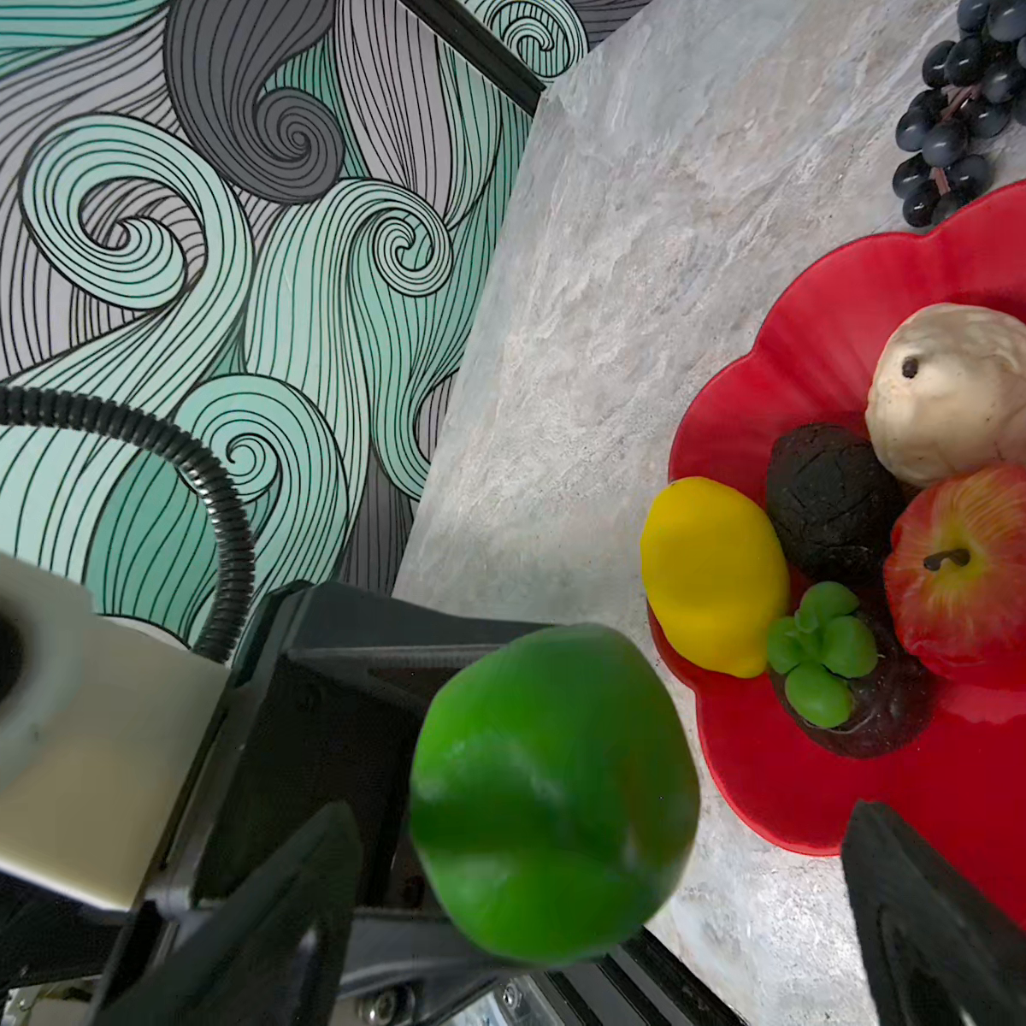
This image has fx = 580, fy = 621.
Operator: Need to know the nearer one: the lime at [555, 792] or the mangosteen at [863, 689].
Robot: The lime.
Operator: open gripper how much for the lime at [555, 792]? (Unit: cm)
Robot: 4.4 cm.
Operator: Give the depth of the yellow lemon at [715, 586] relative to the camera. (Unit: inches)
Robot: 9.8 in.
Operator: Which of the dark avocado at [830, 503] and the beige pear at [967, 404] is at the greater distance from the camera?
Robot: The dark avocado.
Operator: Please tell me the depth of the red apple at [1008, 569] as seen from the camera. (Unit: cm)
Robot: 17.3 cm.
